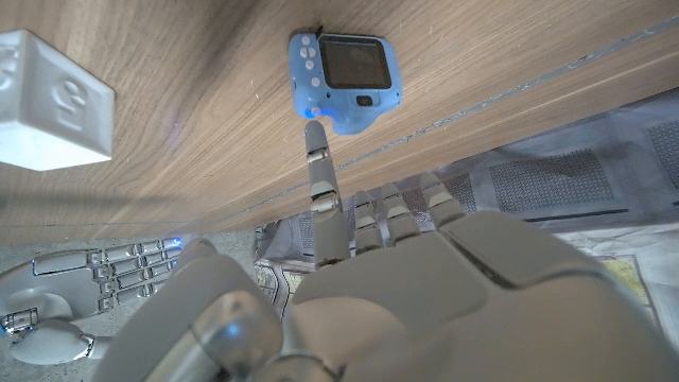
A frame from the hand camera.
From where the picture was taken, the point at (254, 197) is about 56.3 cm away.
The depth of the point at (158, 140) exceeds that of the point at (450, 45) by 5.9 cm.
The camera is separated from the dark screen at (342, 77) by 16.1 cm.
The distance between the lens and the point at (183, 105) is 21.4 cm.
